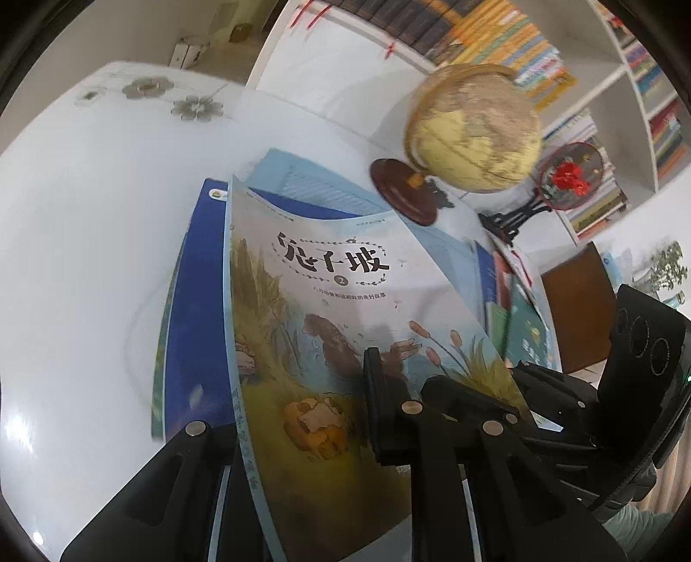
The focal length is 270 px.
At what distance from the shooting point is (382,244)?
215mm

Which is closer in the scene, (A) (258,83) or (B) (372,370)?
(B) (372,370)

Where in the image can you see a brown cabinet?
[574,302]

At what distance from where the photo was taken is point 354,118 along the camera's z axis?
397 millimetres

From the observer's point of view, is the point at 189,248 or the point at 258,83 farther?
the point at 258,83

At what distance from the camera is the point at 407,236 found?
0.730 feet

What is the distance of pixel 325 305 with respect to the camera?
15.2 cm

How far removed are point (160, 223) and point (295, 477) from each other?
217 millimetres

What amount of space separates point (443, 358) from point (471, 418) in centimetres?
4.4

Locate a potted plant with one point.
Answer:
[669,268]

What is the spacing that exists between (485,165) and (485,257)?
23.7 centimetres

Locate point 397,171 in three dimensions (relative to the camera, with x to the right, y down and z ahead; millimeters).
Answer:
(88, -187, 388)

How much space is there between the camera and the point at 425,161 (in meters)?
0.304

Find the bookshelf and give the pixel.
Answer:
(496, 39)

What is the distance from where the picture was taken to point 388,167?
37.9 cm

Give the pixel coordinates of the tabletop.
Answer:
[87, 215]

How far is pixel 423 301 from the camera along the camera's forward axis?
0.176 meters

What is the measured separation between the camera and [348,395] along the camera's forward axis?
0.114 m

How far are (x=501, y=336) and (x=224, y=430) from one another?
0.381 meters

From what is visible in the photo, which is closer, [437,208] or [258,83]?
[258,83]

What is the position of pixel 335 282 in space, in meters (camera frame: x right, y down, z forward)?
(-0.005, -0.004, 0.174)
